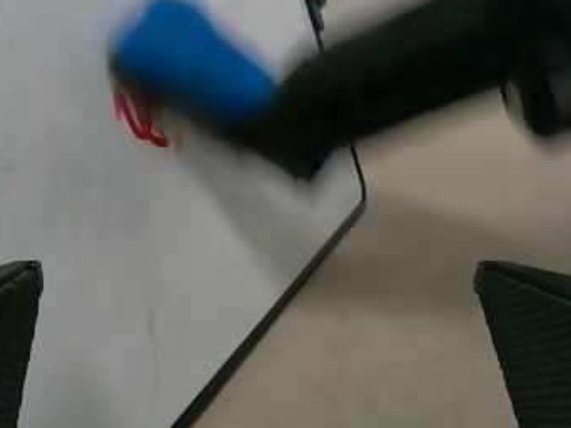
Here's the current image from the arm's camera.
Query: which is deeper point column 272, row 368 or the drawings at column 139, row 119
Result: Point column 272, row 368.
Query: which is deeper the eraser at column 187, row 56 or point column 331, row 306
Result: Point column 331, row 306.
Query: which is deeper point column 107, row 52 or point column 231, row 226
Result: Point column 231, row 226.
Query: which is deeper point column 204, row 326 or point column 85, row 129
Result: Point column 204, row 326.
